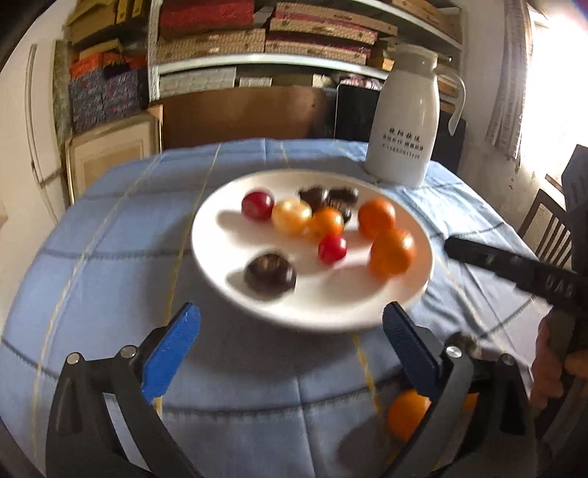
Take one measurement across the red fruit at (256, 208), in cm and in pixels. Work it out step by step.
Physical span ≈ 3.5 cm
Edge pixels: (253, 220), (261, 190)
Span in pixels = √((261 - 253)² + (220 - 190)²) = 31 px
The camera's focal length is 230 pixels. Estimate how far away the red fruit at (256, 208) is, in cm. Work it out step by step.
Distance from the camera = focal length × physical span / span in pixels = 230 × 3.5 / 31 = 26.0 cm
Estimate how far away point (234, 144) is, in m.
0.525
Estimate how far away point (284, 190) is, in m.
0.317
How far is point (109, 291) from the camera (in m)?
0.178
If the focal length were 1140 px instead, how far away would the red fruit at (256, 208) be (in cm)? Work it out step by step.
Distance from the camera = focal length × physical span / span in pixels = 1140 × 3.5 / 31 = 128.7 cm
